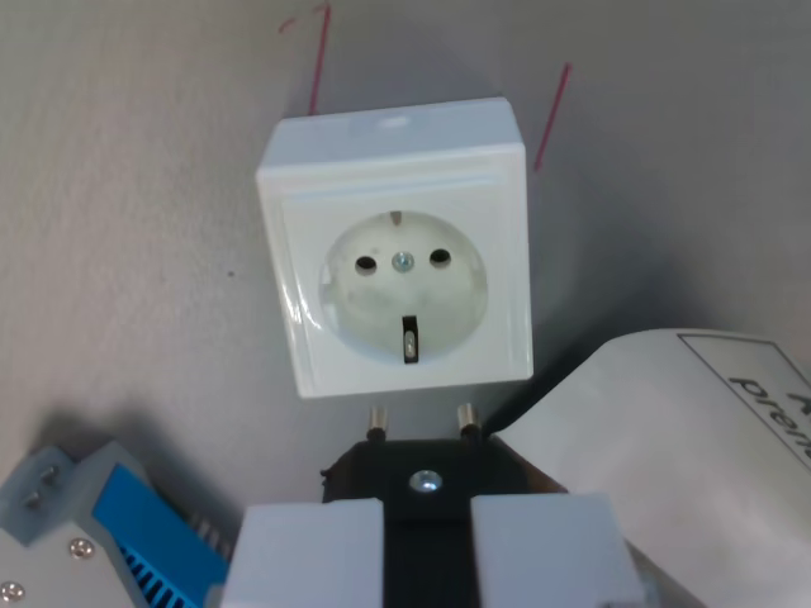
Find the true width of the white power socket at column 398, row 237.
5.9 centimetres
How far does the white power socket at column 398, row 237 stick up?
5.1 centimetres
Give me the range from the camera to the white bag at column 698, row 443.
24.4 centimetres
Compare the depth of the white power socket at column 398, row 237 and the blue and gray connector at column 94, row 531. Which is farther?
the blue and gray connector
